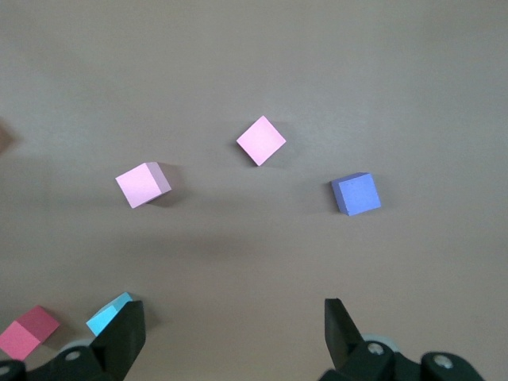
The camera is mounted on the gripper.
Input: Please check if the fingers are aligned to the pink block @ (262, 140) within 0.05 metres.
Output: Nope.
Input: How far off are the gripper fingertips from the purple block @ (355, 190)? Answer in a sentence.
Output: The fingertips are 0.403 metres from the purple block @ (355, 190).
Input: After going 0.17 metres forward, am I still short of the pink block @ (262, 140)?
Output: Yep.
